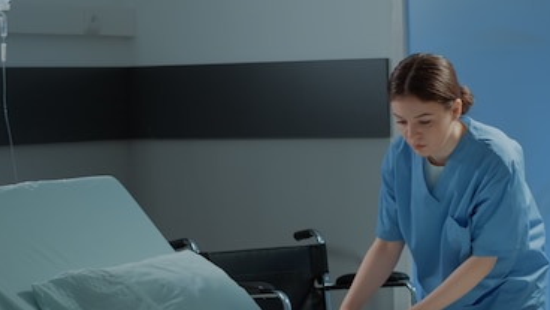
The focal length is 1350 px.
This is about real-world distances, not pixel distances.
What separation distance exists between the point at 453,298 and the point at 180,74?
2.45 m

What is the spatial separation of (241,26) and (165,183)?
2.42ft

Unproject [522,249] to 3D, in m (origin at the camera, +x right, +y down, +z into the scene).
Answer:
(0.60, 0.23, 3.29)

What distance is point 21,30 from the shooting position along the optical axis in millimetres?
4939

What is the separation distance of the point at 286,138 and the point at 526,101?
3.04 ft

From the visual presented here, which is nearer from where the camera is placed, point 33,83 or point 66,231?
point 66,231

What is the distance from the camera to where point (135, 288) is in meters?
3.18

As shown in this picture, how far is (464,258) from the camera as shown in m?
3.35

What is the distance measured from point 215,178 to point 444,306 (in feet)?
7.49

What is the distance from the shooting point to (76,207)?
344 centimetres

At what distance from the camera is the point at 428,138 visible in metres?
3.28

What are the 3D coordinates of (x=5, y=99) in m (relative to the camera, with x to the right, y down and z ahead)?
(-0.99, -0.20, 4.93)

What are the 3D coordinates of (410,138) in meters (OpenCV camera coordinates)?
(0.33, -0.04, 3.28)

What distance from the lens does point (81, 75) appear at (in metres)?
5.28

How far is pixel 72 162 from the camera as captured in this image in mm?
5268

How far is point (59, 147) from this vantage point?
520 cm

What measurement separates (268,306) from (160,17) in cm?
143

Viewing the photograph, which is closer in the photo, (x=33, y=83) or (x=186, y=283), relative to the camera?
(x=186, y=283)

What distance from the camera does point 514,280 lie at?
10.9 ft

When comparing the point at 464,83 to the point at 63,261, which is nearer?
the point at 63,261

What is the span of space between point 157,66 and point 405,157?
213 cm
